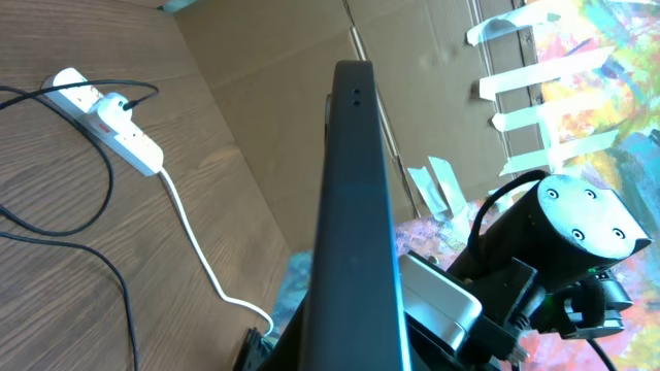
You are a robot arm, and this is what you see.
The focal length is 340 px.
farther one between the cardboard wall located at (278,93) and the socket located at (108,122) ... the cardboard wall
farther one between the point at (196,249) and the point at (446,344) ... the point at (196,249)
farther one between the point at (427,101) and the point at (95,143) ... the point at (427,101)
farther one between the point at (294,263) and the point at (545,37) ... the point at (294,263)
